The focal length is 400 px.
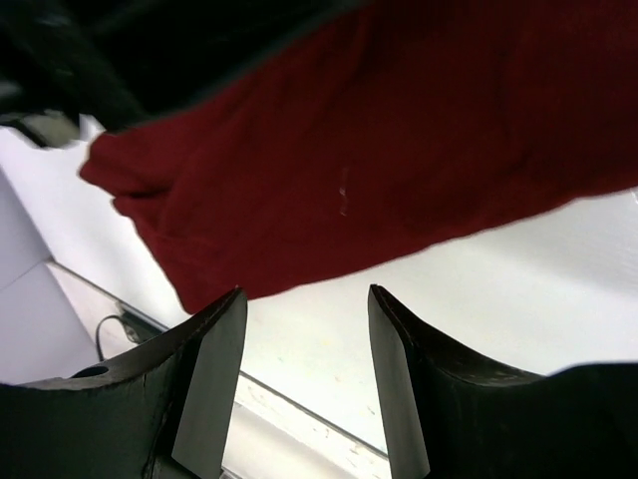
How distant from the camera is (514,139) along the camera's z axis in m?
0.17

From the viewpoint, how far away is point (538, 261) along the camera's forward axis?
0.20 meters

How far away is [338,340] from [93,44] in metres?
0.30

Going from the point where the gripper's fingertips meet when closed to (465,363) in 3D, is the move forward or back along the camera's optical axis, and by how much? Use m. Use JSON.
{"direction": "back", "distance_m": 0.074}

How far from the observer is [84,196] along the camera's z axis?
0.46 meters

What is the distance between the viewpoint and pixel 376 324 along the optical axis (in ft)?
0.40

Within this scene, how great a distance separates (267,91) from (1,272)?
625 millimetres

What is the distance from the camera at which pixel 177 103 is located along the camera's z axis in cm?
9.3

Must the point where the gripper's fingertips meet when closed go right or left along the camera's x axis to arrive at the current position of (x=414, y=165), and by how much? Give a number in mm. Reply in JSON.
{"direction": "right", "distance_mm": 53}

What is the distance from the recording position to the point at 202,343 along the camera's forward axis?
0.09 m

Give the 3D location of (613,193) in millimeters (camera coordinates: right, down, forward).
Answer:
(120, -20, 160)

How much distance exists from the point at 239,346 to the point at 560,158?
149 mm

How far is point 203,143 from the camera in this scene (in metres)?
0.27

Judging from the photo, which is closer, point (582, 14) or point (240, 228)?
point (582, 14)

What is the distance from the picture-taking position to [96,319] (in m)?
0.70

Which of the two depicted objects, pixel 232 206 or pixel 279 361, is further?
pixel 279 361

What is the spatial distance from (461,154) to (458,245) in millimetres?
58

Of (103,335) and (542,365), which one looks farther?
(103,335)

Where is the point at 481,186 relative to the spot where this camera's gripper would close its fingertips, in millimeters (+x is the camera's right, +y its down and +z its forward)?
(83, -46, 40)

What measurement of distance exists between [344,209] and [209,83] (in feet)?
0.52

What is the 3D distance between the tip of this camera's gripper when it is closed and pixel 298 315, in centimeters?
20.9

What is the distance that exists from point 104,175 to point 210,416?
0.35m

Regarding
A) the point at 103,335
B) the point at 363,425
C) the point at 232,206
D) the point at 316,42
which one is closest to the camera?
the point at 316,42

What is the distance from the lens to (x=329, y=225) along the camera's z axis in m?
0.26

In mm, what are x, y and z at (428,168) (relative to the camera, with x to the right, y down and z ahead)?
(54, -37, 199)

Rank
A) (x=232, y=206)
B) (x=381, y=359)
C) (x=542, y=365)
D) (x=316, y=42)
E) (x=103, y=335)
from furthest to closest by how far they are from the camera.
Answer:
(x=103, y=335), (x=232, y=206), (x=542, y=365), (x=316, y=42), (x=381, y=359)

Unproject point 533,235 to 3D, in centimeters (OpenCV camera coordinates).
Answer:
(10.6, -0.4, 19.5)
